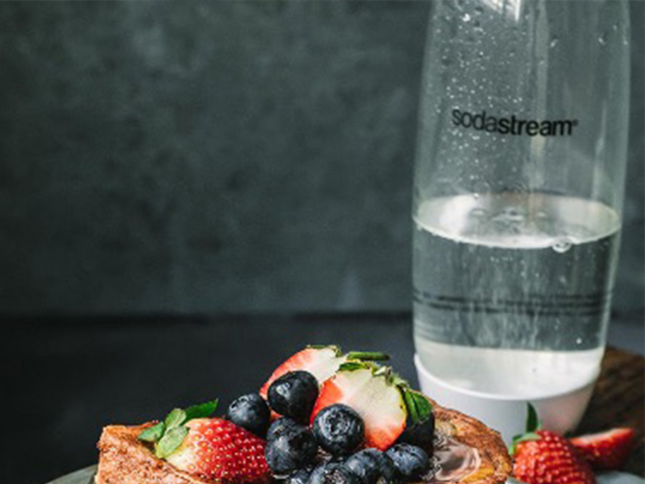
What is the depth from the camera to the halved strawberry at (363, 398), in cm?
66.4
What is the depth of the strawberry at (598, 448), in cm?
81.2
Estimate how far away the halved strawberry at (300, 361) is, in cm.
68.9
